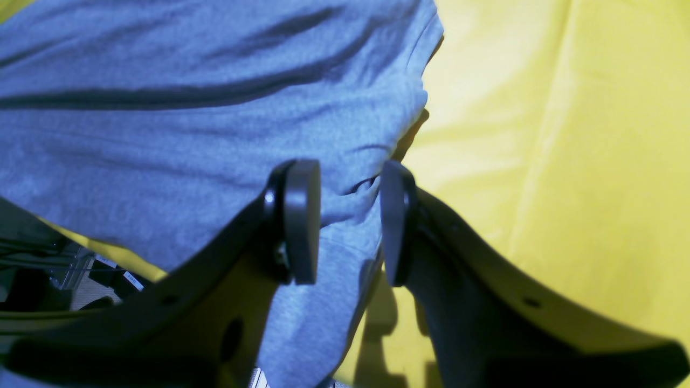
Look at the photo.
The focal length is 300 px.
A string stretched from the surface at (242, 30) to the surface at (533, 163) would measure 289 mm.
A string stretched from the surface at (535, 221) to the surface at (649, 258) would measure 90 mm.
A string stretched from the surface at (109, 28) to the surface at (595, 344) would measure 415 mm.
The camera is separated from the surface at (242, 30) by 274 mm.
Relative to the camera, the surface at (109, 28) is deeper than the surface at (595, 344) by 250 mm.
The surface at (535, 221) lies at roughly 246 mm from the camera.
